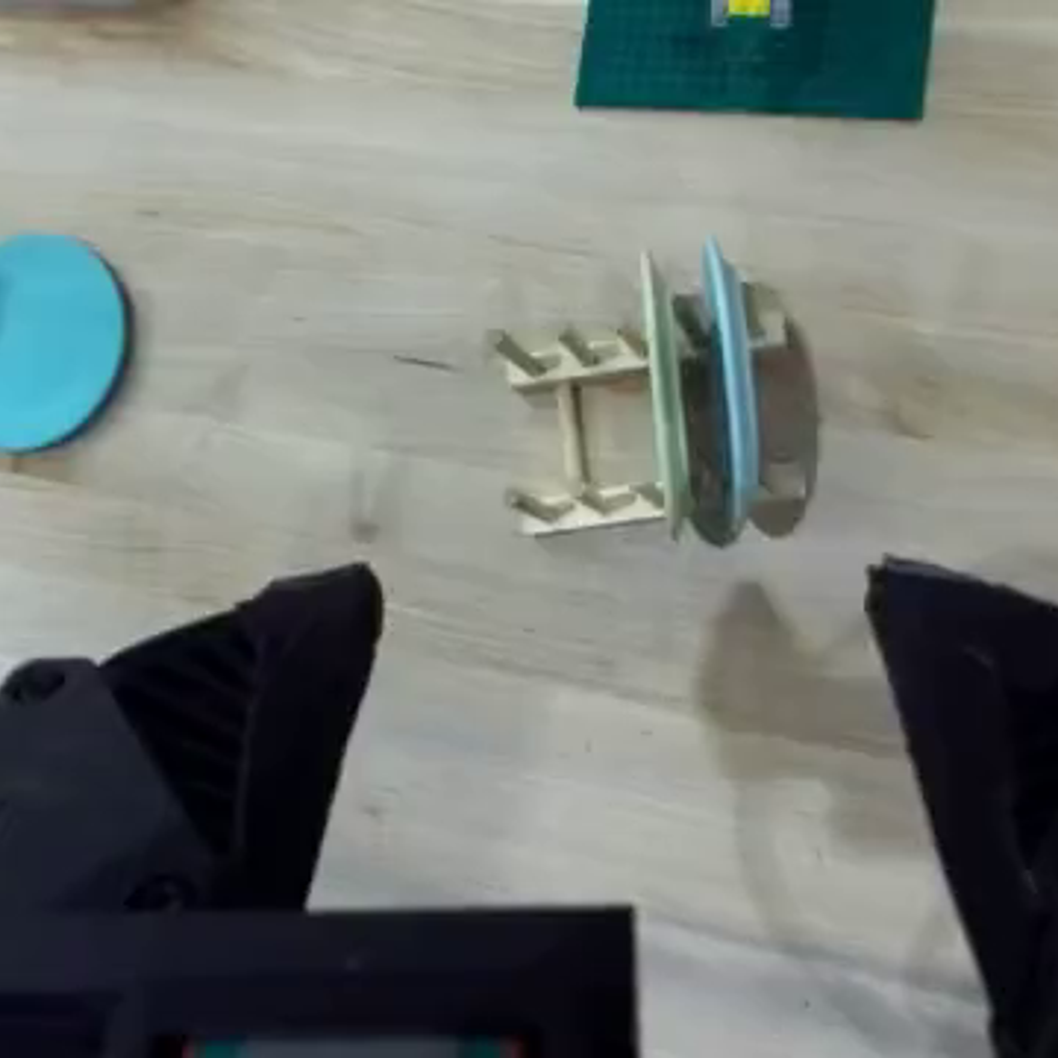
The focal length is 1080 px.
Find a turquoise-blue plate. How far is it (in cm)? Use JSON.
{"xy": [30, 342], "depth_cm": 55.8}
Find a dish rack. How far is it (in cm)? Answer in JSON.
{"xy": [583, 436], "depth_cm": 49.2}
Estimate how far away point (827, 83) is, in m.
0.48
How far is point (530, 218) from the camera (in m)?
0.51
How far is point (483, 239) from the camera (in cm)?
51.5
